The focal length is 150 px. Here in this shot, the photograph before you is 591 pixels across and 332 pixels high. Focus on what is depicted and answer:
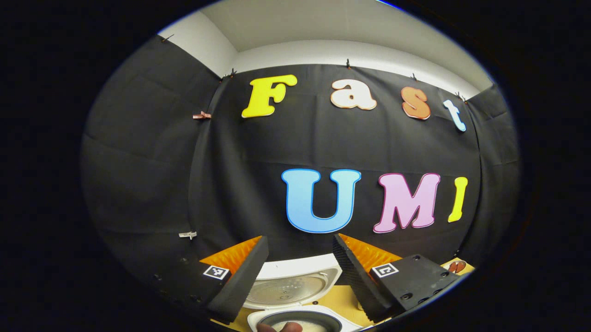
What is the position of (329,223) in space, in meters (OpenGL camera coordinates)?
(0.131, -0.249, -0.538)

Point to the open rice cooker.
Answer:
[296,295]

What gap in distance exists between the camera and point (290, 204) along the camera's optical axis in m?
0.58

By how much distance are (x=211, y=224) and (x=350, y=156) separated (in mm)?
751

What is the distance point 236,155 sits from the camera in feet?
2.14

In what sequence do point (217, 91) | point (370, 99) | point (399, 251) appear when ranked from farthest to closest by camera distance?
1. point (217, 91)
2. point (370, 99)
3. point (399, 251)

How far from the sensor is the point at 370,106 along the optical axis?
0.59 meters

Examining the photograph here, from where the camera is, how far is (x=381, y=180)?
1.749 feet

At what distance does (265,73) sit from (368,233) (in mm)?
1116

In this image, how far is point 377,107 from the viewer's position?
0.59m

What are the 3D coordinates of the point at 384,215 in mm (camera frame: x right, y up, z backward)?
(361, -220, -505)

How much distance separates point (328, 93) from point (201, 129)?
724mm

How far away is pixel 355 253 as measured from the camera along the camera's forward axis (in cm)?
9.2

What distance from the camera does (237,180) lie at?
2.060 ft

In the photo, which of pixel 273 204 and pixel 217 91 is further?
pixel 217 91

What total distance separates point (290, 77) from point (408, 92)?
2.286 ft

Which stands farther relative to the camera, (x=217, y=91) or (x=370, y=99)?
(x=217, y=91)

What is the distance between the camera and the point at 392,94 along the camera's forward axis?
0.58 meters
